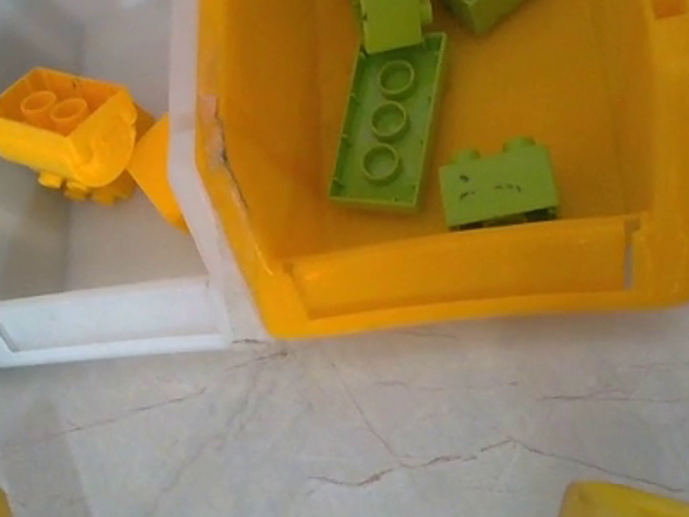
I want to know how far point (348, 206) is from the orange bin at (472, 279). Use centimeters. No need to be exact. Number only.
6
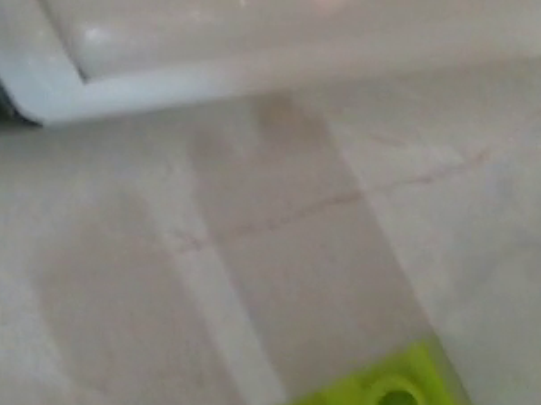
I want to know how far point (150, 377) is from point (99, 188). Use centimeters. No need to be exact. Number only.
4
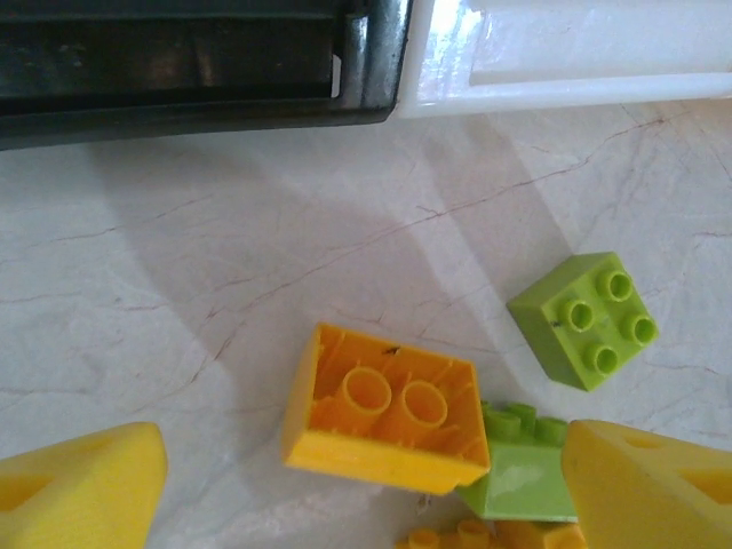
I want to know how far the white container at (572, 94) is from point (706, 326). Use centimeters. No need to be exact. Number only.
11
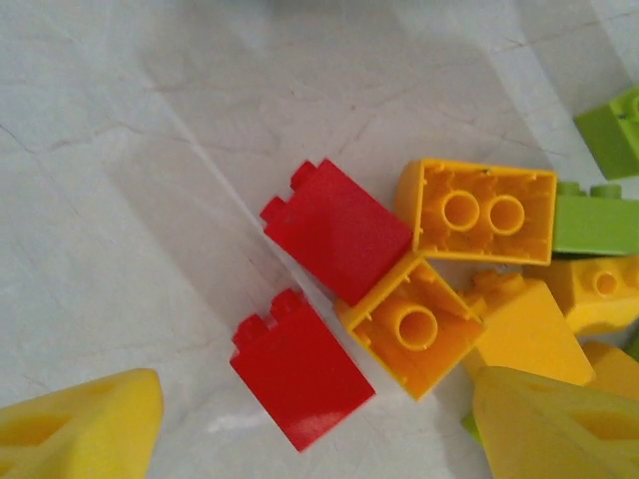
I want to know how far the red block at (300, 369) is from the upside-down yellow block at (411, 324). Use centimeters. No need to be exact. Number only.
4
